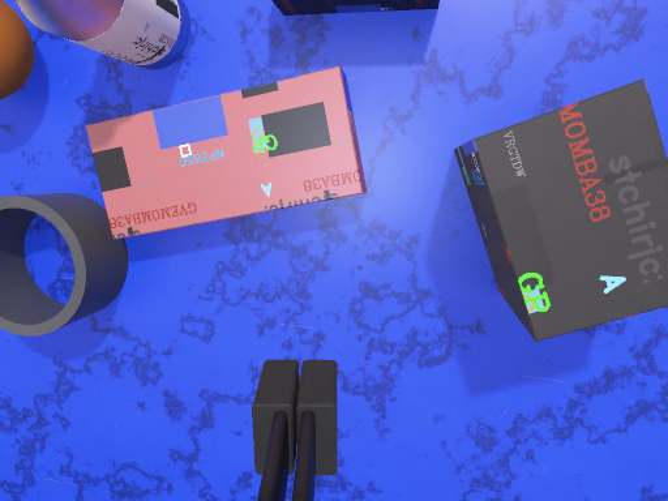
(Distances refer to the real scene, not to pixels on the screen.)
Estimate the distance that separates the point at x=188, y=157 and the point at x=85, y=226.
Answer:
83 millimetres.
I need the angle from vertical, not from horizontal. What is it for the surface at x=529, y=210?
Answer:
90 degrees.
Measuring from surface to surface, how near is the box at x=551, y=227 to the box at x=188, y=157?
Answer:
58 millimetres.
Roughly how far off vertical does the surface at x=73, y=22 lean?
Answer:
30 degrees.
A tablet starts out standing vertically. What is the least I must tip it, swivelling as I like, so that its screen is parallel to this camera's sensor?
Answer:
78 degrees.
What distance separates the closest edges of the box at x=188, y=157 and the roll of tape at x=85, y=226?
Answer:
11 millimetres.
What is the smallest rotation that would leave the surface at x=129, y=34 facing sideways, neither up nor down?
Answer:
0 degrees.
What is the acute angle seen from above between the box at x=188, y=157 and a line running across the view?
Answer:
11 degrees.
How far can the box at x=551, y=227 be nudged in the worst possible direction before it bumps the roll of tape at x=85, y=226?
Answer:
235 millimetres.
